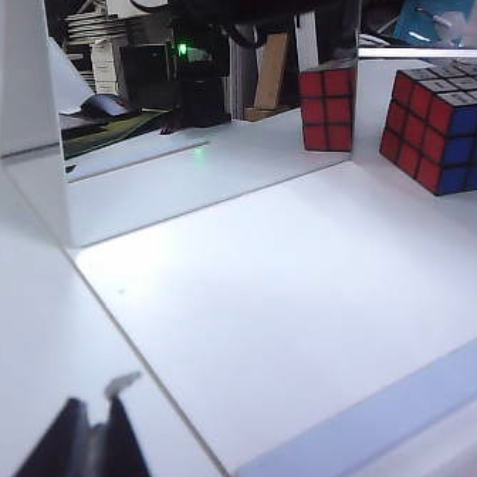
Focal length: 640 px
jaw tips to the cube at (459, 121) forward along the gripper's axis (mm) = 253
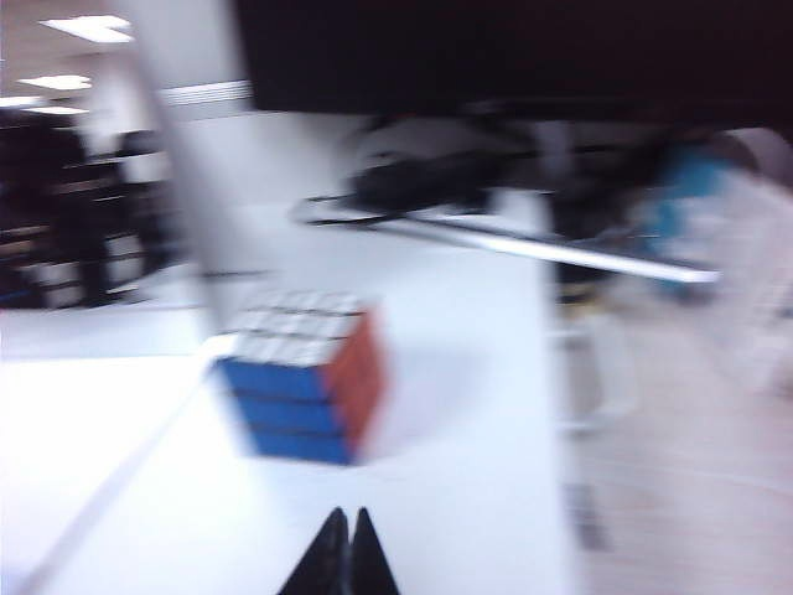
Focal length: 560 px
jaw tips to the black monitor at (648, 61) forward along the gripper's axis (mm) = 315
